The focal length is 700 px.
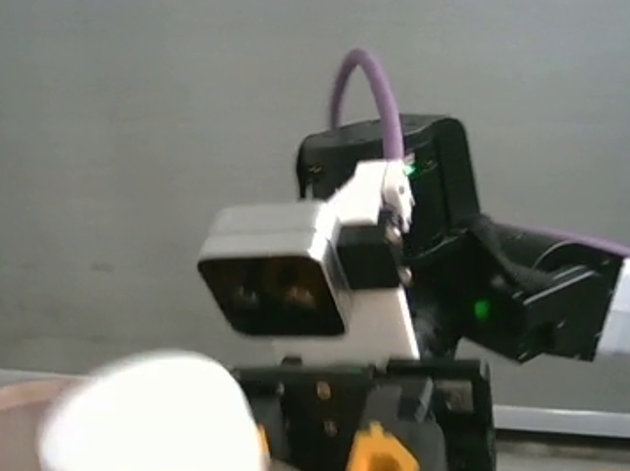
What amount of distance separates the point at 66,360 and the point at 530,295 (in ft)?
2.52

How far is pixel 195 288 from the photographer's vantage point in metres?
0.88

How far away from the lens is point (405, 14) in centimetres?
77.6

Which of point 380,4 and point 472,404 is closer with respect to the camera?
point 472,404

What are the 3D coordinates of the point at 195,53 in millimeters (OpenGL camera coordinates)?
(-142, 213, -815)

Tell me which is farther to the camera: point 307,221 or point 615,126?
point 615,126

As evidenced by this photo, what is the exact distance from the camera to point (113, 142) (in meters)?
0.85

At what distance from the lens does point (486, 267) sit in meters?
0.32

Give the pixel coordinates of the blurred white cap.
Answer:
[156,440]

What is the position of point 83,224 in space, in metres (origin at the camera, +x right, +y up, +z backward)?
(-0.298, 0.013, -0.880)

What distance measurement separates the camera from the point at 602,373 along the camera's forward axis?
2.711 ft

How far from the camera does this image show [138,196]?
2.829ft

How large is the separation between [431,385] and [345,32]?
628mm

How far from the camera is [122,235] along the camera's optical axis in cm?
87.6

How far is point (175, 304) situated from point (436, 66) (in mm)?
431

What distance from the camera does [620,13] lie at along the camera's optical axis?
746 mm

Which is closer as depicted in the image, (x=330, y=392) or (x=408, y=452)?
(x=408, y=452)
